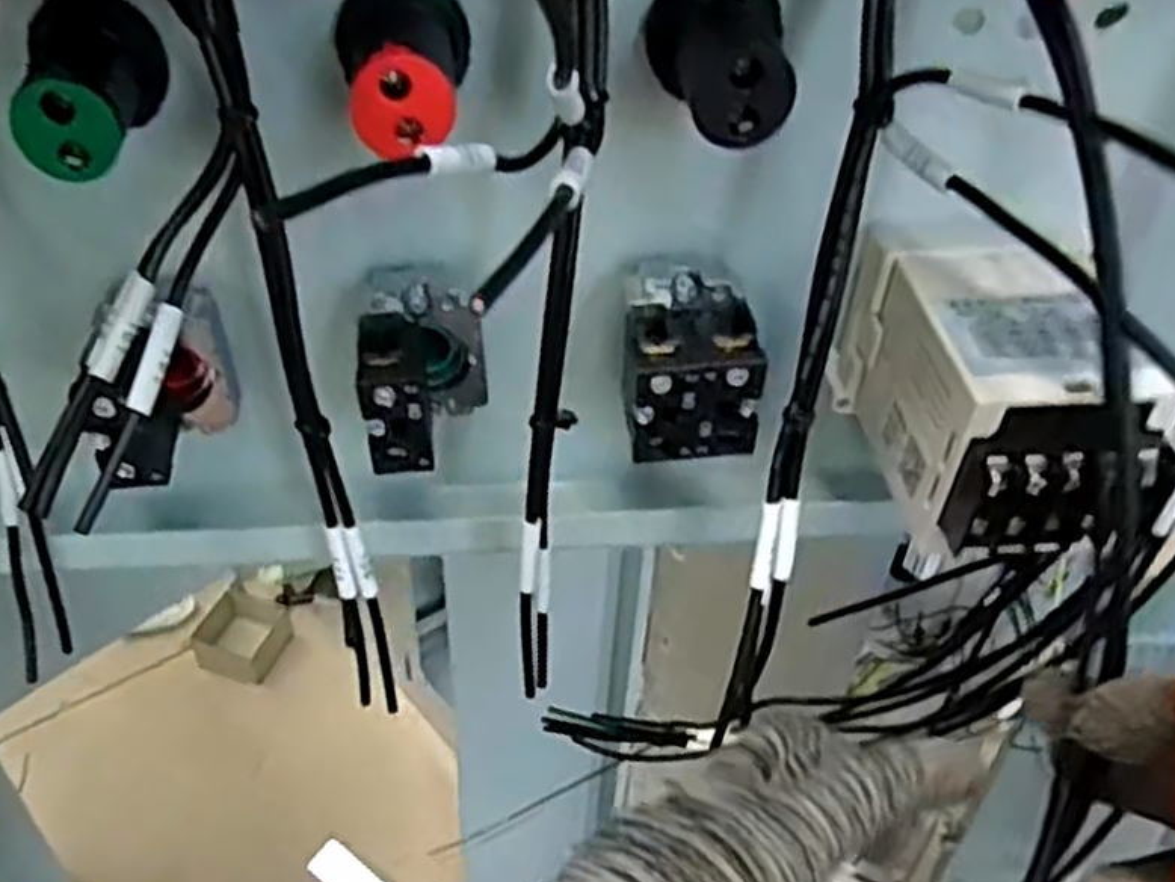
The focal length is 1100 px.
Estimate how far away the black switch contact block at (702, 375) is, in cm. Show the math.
Opposite edges: (693, 266), (693, 461)
Physical size ≈ 4.8 cm
Size in pixels = 461 - 266 = 195 px
Depth = focal length · physical size / size in pixels = 1100 · 4.8 / 195 = 27.1 cm
